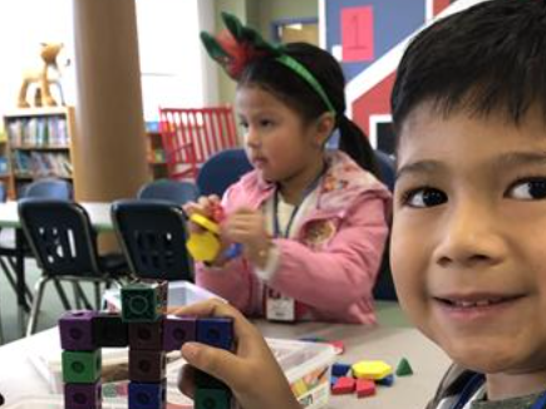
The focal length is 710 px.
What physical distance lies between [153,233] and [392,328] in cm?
148

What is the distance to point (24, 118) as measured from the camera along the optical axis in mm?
6522

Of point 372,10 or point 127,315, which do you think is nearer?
point 127,315

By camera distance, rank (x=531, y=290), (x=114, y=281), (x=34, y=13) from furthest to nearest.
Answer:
(x=34, y=13)
(x=114, y=281)
(x=531, y=290)

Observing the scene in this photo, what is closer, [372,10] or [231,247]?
[231,247]

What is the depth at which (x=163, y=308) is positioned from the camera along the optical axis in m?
0.53

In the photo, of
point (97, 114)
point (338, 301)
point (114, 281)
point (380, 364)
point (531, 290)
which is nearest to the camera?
point (531, 290)

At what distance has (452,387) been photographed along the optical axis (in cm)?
65

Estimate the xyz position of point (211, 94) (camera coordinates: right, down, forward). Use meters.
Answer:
(-0.74, -1.32, 8.54)

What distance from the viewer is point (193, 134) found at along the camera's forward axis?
7.32 m

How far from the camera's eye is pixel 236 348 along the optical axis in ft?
1.89

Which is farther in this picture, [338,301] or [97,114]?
[97,114]

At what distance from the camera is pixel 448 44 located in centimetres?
51

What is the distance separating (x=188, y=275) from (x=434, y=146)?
2.15 m

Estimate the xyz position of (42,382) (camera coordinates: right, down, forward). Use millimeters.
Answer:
(-350, 269, 1072)

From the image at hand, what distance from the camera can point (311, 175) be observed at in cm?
153

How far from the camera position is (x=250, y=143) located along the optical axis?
1479 millimetres

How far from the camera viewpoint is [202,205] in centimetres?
123

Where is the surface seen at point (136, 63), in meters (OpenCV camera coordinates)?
(-0.83, -0.86, 4.31)

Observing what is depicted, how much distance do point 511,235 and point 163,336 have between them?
249 millimetres

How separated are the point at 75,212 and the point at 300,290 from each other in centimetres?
169

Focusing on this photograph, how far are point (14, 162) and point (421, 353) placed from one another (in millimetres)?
6198

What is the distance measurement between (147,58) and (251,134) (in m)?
6.84
